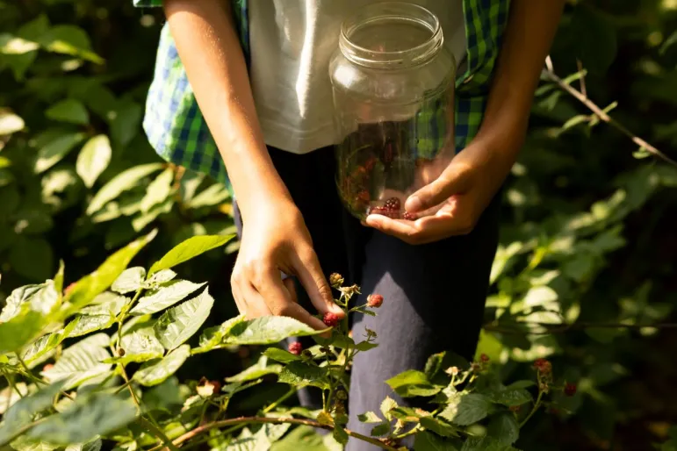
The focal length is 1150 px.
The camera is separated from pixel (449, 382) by 1.4 m.
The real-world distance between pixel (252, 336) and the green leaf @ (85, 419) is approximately 0.2 m.
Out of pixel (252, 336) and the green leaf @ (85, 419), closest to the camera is the green leaf @ (85, 419).
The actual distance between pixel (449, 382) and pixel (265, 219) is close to 0.3 m.
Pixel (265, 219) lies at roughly 1.3 m from the camera.
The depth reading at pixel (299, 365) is 1.3 m.
